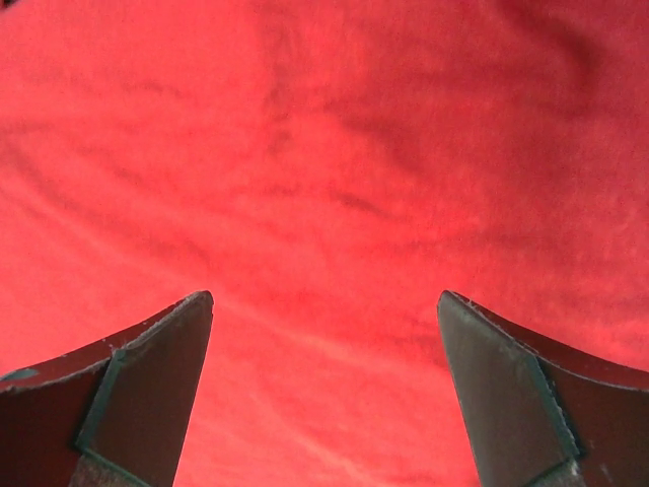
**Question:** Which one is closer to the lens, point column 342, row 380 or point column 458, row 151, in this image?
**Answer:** point column 458, row 151

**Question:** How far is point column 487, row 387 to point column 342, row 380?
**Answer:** 16.6 centimetres

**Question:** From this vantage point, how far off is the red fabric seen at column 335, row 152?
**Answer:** 20.7 centimetres

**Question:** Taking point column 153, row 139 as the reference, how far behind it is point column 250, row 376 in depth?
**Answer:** 4.5 centimetres

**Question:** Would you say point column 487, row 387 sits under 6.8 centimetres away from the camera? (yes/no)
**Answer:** no

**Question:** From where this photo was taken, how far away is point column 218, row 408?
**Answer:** 30.1 centimetres

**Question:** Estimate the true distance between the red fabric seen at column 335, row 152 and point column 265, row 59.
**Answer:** 5.9 centimetres

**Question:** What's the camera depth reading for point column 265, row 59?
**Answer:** 20.1 centimetres

